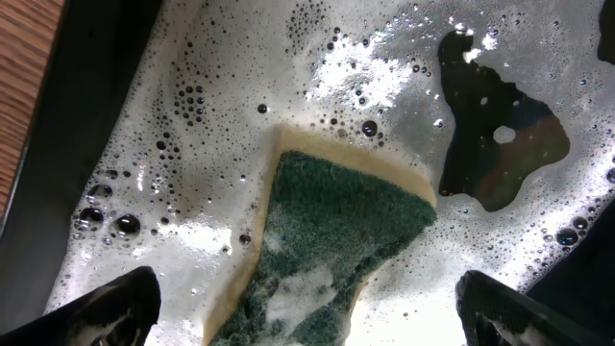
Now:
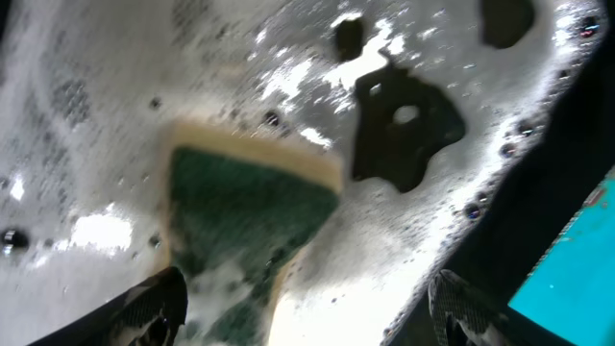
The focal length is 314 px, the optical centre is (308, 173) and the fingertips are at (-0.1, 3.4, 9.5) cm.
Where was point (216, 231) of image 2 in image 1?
[313, 234]
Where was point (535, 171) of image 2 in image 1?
out of view
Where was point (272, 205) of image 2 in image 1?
[369, 214]
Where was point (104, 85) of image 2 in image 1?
[219, 89]
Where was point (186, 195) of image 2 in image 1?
[291, 198]
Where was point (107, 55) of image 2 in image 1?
[225, 62]
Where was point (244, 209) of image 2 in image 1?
[343, 215]
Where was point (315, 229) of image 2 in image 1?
[406, 241]
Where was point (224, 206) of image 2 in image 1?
[324, 211]
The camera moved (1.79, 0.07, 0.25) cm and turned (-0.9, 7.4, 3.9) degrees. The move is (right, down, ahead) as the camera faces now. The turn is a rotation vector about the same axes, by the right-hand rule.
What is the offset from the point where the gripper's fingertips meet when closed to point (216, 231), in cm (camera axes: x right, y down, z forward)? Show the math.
Match in image 1: (313, 234)
Lens distortion: small
Corrected for the turn = (313, 234) rotated by (0.9, -7.4, -3.9) degrees = (276, 230)
Disparity in x = 276 - 216 = 60 px
Pixels from centre = 276 - 308 = -32 px
Depth = (focal length * move right - pixels from centre * move ahead) / disparity = (314 * 1.79 - (-32) * 0.25) / 60 = (562.06 - (-8)) / 60 = 570.06 / 60 = 9.5 cm
Right of the camera = (x - centre x) * depth / focal length = (216 - 308) * 9.5 / 314 = -2.8 cm
Down from the camera = (y - centre y) * depth / focal length = (231 - 173) * 9.5 / 314 = 1.8 cm
From the fingertips = (right, down, depth) - fingertips = (-2.8, 1.8, 9.5) - (-0.1, 3.4, 9.5) = (-2.7, -1.6, 0.0) cm
Would the fingertips close on that exact spot? maybe
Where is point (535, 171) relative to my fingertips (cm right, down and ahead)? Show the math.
Match in image 1: out of view, so can't triangulate
Estimated depth: about 12.8 cm
Right of the camera = (x - centre x) * depth / focal length = (535 - 308) * 12.8 / 314 = 9.3 cm
Down from the camera = (y - centre y) * depth / focal length = (171 - 173) * 12.8 / 314 = -0.1 cm
From the fingertips = (right, down, depth) - fingertips = (9.3, -0.1, 12.8) - (-0.1, 3.4, 9.5) = (9.4, -3.5, 3.3) cm
Would the fingertips close on that exact spot? no
